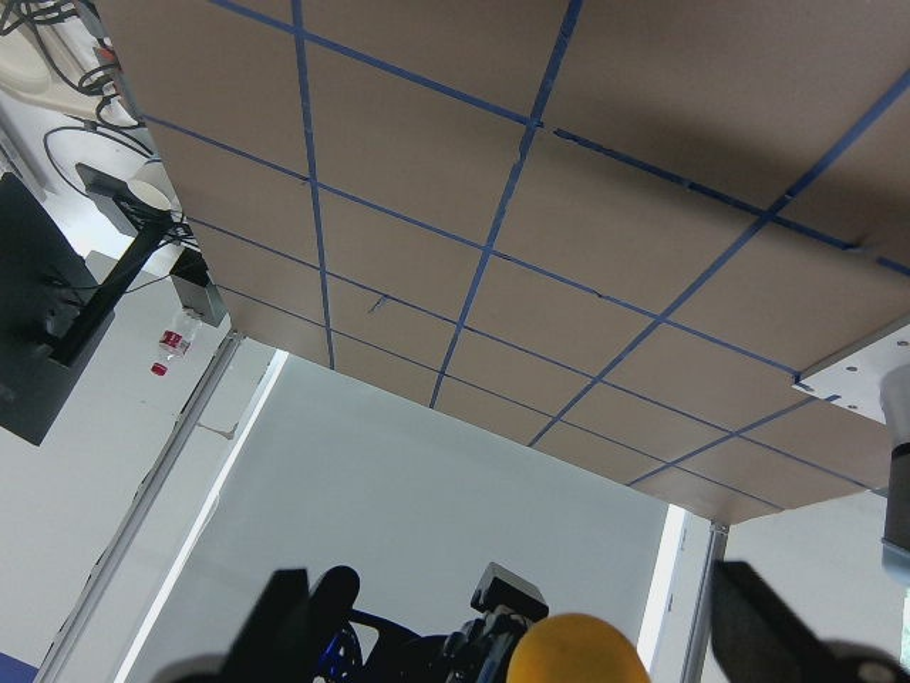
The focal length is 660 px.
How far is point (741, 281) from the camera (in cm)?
72.2
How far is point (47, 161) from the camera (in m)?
1.21
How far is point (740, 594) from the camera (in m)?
0.13
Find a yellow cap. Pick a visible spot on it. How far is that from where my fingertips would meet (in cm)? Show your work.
Where the fingertips would meet: pixel (507, 584), depth ~ 16.0 cm
Yellow cap: pixel (566, 648), depth ~ 16.4 cm
Ahead = object depth - fingertip depth = 16.4 - 16.0 = 0.4 cm
Right of the fingertips ~ 1.5 cm
Down from the fingertips ~ 1.8 cm
Straight-line distance = sqrt(ahead**2 + right**2 + down**2) = sqrt(0.4**2 + 1.5**2 + 1.8**2) = 2.4 cm
